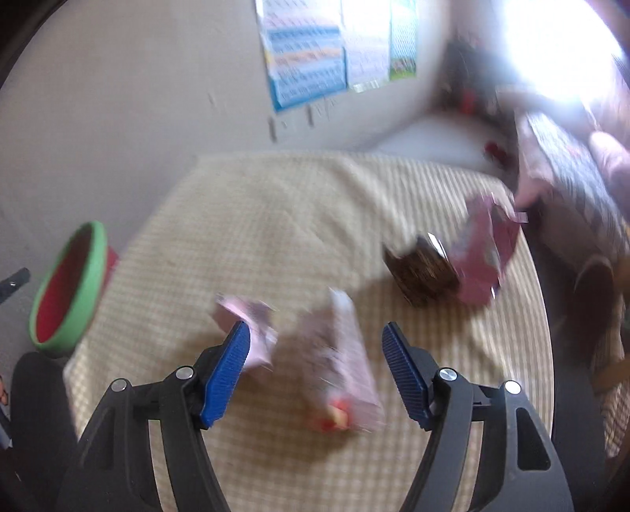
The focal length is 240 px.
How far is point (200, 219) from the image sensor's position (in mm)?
280

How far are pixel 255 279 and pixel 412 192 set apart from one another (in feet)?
0.715

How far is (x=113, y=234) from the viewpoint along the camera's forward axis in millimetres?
444

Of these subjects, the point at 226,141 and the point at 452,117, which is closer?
the point at 226,141

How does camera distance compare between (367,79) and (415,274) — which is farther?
(367,79)

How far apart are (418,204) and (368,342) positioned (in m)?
0.183

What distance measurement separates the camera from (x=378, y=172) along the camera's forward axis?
310mm

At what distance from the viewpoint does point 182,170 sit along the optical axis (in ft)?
1.707

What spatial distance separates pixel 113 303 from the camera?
21.2 centimetres

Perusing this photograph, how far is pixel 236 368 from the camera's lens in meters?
0.090

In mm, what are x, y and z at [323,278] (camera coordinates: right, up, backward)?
(7, -12, -217)

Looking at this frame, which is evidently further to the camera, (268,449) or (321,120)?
(321,120)

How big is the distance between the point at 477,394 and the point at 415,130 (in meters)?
1.710

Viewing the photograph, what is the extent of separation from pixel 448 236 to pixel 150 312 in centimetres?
32.7

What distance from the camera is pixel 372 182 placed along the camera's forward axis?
0.971ft

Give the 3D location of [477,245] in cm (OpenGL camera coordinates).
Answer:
(13.9, 1.7, -17.2)

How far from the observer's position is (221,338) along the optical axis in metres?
0.188

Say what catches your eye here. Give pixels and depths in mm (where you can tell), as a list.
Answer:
- bin [78, 275]
- pink packet [488, 251]: 162 mm
- brown wrapper [421, 271]: 172 mm
- pink wrapper [347, 354]
- yellow checked cloth [275, 220]: 266 mm
